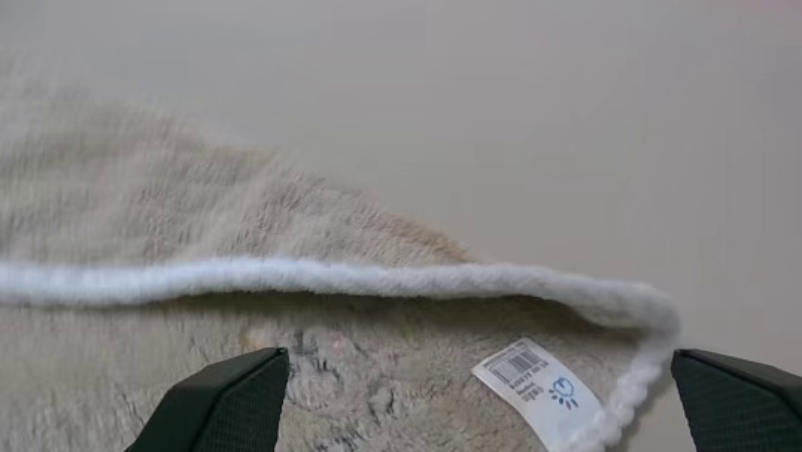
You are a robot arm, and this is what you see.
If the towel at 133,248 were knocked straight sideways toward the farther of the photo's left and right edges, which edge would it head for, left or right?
Right

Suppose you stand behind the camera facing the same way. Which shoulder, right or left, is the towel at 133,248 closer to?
Left

